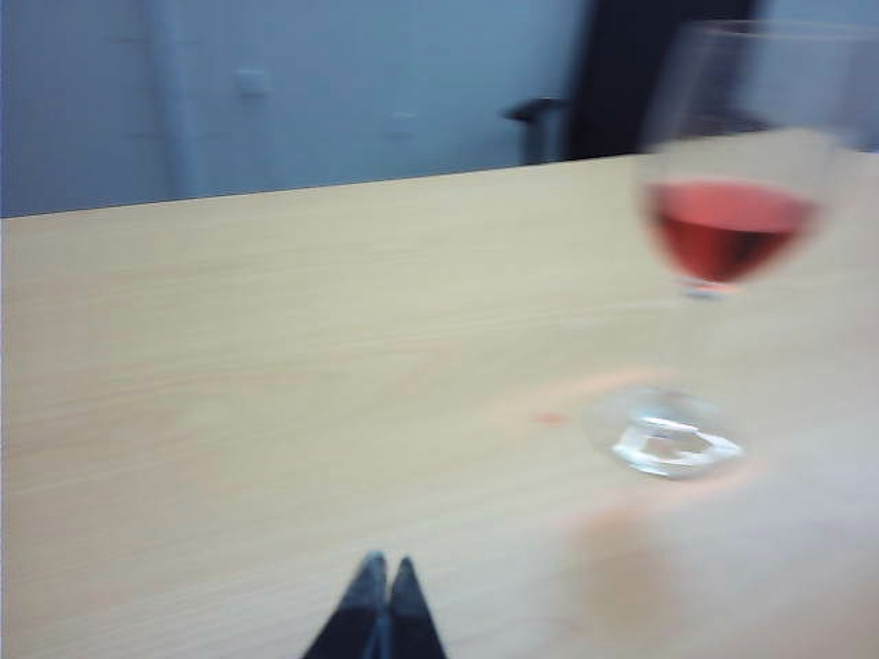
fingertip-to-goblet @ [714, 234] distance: 209 mm
